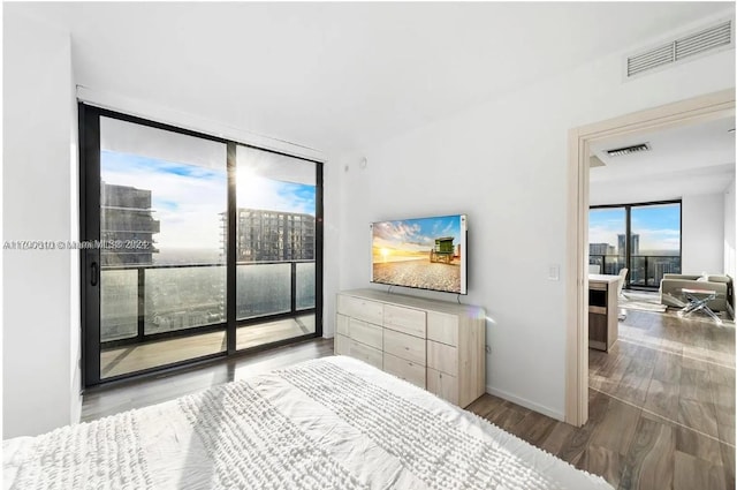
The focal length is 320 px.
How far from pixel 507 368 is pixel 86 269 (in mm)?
3618

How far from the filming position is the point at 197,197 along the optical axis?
10.8 ft

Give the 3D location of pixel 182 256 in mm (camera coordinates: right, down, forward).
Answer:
(-1883, 117, 3238)

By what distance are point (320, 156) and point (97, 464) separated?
3.72 metres

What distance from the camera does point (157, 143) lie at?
3055 mm

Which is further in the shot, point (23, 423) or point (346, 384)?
point (23, 423)

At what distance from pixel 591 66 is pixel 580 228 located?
44.2 inches

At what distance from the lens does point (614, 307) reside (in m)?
3.86

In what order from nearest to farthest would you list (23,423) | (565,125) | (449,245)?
(23,423) < (565,125) < (449,245)

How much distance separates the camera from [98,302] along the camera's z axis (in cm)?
276

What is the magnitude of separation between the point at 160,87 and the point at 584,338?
12.4 ft

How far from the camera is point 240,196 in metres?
3.57

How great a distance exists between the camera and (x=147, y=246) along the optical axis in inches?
119

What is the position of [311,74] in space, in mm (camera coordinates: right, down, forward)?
(-424, -1267, 2379)

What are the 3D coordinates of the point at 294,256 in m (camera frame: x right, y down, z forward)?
(-0.96, 0.15, 4.14)

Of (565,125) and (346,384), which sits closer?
(346,384)

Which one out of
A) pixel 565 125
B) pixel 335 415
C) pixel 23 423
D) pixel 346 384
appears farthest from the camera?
pixel 565 125

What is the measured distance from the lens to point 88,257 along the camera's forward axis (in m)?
2.69

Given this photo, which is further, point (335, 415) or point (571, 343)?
point (571, 343)

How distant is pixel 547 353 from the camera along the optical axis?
7.98 ft

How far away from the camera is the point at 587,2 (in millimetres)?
1686

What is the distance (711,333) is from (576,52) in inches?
190

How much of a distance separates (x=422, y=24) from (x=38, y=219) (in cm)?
252
